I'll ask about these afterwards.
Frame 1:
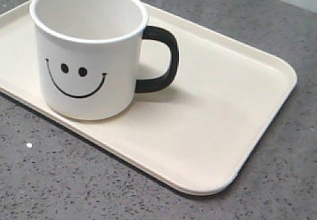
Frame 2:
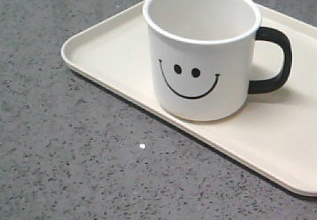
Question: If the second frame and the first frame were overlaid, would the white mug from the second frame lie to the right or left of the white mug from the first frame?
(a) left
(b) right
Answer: (b)

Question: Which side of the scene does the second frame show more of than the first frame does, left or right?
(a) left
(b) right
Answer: (a)

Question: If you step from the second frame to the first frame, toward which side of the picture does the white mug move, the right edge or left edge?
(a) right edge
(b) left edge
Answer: (b)

